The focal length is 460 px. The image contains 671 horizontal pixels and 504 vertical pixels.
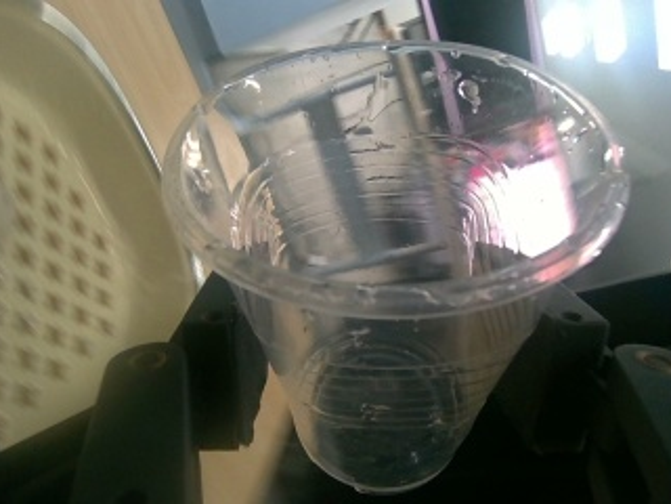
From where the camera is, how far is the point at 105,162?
0.598 ft

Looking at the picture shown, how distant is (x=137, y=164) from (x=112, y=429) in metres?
0.151

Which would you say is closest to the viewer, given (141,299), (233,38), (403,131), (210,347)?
(210,347)

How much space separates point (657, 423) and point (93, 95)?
193 millimetres

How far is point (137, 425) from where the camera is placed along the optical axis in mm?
55

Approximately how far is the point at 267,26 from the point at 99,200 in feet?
5.814

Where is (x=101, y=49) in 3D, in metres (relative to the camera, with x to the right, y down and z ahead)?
(-0.170, -0.148, 0.329)

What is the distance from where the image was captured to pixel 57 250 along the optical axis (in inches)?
6.41

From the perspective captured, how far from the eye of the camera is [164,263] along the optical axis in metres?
0.195

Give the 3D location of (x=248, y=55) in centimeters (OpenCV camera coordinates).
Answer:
(-35.9, -81.1, 187.6)

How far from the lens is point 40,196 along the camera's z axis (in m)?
0.162

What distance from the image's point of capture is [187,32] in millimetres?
1752

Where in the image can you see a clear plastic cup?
(393, 211)

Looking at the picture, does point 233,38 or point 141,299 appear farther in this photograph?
point 233,38

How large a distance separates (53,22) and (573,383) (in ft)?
0.603

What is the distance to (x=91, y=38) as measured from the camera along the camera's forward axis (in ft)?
1.034

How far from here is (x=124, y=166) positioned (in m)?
0.183

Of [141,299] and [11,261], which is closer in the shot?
[11,261]
